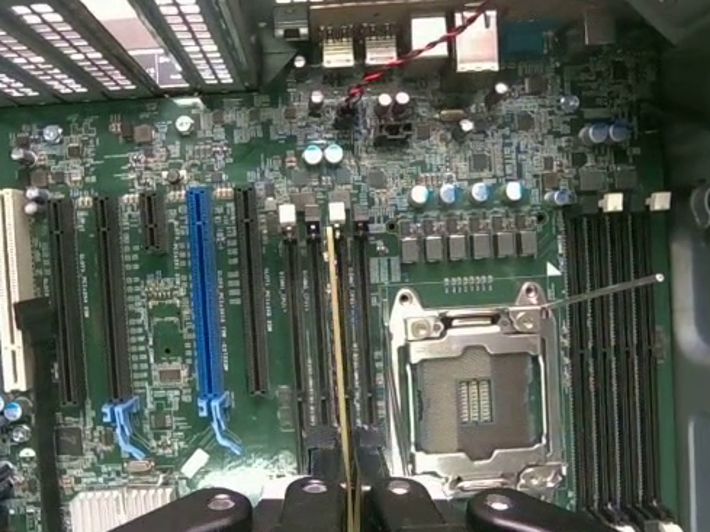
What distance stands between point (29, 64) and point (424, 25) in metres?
0.149

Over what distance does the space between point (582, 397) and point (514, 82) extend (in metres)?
0.144

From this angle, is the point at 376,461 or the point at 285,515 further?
the point at 376,461

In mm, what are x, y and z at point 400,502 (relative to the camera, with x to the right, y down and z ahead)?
(8, 43, 106)

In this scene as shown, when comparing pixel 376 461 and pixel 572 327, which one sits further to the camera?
pixel 572 327

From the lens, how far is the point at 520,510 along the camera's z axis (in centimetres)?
10.0

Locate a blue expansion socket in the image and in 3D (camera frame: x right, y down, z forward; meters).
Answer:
(199,288), at (-0.067, 0.010, 0.243)

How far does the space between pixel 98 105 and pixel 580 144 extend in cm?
21.6

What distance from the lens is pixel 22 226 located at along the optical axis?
0.781 ft

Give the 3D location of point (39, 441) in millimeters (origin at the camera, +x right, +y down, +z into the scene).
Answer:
(-137, 76, 239)

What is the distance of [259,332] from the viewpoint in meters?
0.248

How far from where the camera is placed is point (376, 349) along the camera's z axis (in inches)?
10.11

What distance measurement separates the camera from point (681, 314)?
26.5 cm

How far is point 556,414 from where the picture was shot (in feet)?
0.860

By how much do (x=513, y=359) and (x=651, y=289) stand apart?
0.225 ft

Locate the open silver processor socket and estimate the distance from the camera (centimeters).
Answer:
(472, 390), 25.8 centimeters

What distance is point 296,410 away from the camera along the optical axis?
0.832 ft

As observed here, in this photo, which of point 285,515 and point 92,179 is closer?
point 285,515

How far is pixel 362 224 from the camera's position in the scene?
0.792ft

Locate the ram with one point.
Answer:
(337, 333)
